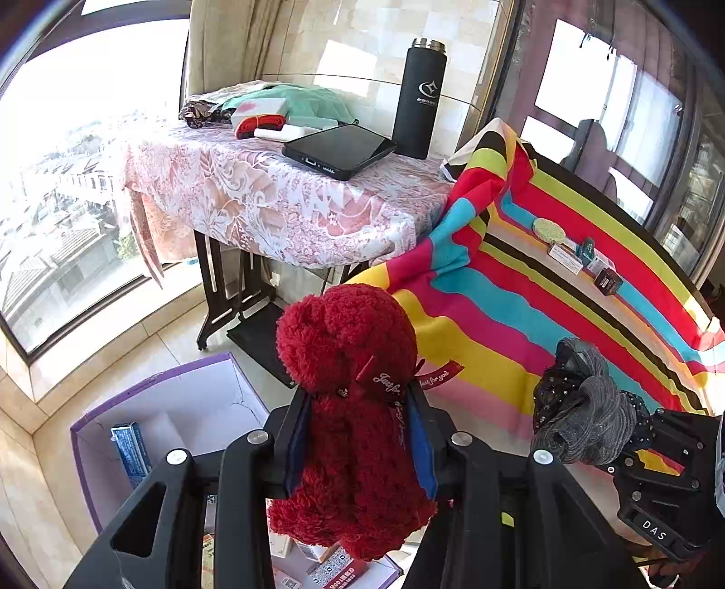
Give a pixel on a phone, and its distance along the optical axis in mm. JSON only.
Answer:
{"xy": [340, 150], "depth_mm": 256}

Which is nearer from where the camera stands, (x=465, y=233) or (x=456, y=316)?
(x=456, y=316)

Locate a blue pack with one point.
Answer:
[132,449]

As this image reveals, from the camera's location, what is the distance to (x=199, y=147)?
11.70 inches

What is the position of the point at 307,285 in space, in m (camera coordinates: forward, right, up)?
(0.987, -0.183, 0.099)

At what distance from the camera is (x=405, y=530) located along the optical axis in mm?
92

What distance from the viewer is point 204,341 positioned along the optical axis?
866mm

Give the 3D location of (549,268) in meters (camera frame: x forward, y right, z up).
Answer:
(0.371, 0.309, 0.072)

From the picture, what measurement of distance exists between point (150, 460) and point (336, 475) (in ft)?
1.03

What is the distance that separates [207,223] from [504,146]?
0.42 m

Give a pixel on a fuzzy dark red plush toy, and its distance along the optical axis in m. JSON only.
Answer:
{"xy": [349, 363], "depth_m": 0.103}

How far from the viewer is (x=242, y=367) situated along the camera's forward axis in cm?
86.4

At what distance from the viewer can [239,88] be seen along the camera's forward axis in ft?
1.58

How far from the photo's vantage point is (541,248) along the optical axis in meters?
0.42

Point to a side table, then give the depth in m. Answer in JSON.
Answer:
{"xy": [272, 195], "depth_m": 0.268}

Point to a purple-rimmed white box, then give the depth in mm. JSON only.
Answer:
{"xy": [181, 399], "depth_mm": 282}

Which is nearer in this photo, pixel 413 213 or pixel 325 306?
pixel 325 306

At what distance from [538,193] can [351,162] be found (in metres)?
0.50

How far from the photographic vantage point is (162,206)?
43.7 cm

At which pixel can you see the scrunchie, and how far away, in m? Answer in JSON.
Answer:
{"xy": [585, 408], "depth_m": 0.108}

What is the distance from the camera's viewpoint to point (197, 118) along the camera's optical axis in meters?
0.41

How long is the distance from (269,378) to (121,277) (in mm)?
781

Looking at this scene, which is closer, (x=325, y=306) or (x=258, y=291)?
(x=325, y=306)
